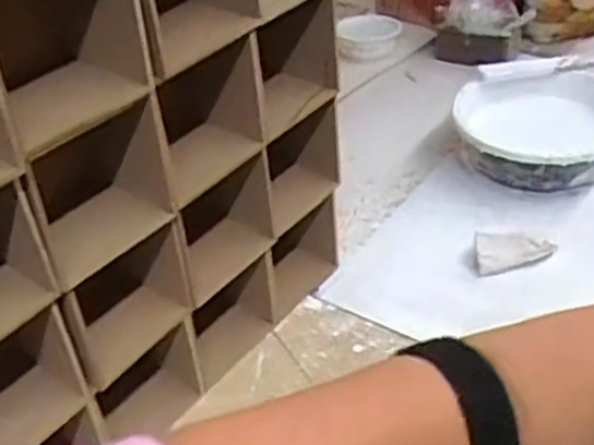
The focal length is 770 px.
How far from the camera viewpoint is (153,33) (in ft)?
1.673

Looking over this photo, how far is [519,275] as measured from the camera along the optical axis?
826 millimetres

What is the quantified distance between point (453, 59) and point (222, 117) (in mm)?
692

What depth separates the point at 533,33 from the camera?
127.4cm

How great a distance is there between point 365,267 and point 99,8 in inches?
17.97

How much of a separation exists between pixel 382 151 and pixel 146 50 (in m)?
0.616

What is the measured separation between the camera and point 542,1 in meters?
1.256

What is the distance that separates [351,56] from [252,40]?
0.679m

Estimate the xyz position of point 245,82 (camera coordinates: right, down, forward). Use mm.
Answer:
(-44, -119, 647)

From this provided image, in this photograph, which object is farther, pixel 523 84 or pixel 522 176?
pixel 523 84

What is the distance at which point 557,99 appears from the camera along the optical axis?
102.7 centimetres

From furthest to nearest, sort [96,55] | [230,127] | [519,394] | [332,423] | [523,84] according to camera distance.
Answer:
[523,84] → [230,127] → [96,55] → [519,394] → [332,423]

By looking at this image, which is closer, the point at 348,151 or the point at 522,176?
the point at 522,176

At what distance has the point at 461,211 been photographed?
923mm

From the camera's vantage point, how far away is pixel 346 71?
1289 millimetres

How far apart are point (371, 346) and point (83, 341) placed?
305 mm

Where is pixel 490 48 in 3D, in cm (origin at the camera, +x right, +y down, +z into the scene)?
(31.9, -28.6, 125.7)

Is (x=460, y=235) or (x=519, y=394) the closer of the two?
(x=519, y=394)

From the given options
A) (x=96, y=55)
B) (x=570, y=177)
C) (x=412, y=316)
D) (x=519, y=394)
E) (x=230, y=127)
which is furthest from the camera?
(x=570, y=177)

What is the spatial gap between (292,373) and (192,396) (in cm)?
9.9

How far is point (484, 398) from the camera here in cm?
28.8

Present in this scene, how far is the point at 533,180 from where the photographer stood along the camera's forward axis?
3.034ft

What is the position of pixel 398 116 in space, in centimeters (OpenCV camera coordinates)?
(15.5, -16.3, 117.3)
